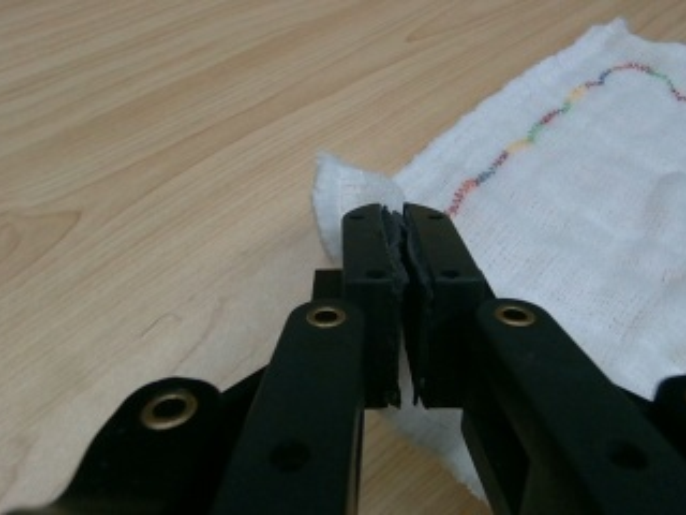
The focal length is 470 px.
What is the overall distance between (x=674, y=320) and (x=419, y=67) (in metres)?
0.156

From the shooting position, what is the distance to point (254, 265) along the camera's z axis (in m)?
0.163

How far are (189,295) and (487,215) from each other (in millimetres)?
114

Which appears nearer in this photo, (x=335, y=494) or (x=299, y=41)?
(x=335, y=494)

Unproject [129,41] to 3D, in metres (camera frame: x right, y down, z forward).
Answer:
(-0.100, -0.101, 0.221)

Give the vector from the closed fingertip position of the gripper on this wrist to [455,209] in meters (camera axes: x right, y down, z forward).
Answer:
(0.035, -0.014, 0.074)

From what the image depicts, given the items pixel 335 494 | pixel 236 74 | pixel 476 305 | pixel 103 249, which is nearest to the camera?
pixel 335 494

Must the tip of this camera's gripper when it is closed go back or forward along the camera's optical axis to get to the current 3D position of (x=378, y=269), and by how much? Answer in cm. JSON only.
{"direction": "back", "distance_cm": 2.5}

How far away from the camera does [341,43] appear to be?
232 millimetres

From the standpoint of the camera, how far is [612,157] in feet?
0.666

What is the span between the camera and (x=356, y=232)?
9.4 cm

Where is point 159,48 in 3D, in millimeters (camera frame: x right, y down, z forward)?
(-86, -98, 221)

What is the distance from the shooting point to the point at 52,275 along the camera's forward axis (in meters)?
0.156

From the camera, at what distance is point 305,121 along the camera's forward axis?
0.202 metres

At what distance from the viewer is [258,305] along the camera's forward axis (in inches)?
6.08

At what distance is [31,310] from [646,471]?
16.5 cm

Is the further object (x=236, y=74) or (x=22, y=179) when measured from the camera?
(x=236, y=74)

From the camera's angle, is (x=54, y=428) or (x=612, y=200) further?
(x=612, y=200)

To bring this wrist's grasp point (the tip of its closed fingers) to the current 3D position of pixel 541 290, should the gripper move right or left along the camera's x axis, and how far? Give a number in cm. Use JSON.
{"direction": "right", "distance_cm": 6.3}

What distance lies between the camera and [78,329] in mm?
146

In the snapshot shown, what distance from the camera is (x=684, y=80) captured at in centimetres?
23.4

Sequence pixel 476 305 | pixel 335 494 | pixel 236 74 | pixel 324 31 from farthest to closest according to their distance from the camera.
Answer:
1. pixel 324 31
2. pixel 236 74
3. pixel 476 305
4. pixel 335 494

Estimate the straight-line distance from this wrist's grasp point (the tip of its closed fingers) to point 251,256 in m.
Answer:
0.070

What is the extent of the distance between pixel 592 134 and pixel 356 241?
173 millimetres

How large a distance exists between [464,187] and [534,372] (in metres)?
0.137

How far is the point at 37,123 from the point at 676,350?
255 millimetres

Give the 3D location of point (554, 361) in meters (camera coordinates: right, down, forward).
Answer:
(0.029, 0.014, 0.062)
